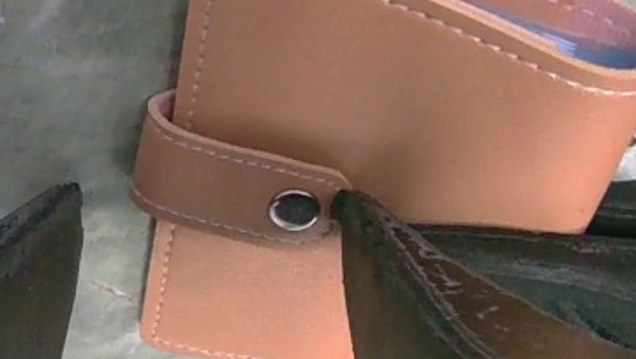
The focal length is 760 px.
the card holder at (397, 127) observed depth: 13 cm
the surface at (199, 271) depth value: 16 cm
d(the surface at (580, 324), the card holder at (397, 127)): 5 cm
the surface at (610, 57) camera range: 12 cm
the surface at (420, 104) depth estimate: 13 cm
